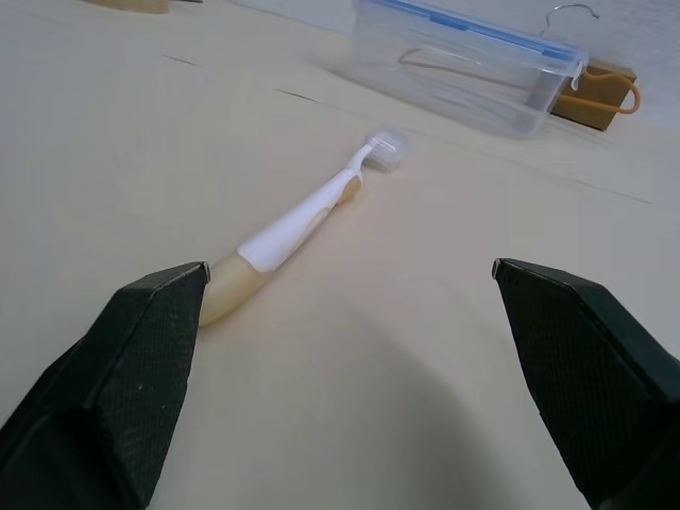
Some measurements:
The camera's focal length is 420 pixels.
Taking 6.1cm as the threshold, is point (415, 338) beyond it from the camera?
Yes
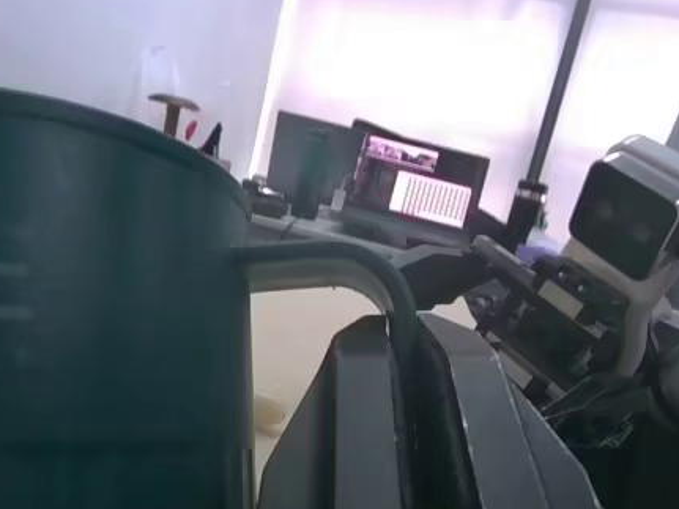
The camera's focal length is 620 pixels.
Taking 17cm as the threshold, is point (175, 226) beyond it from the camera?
No
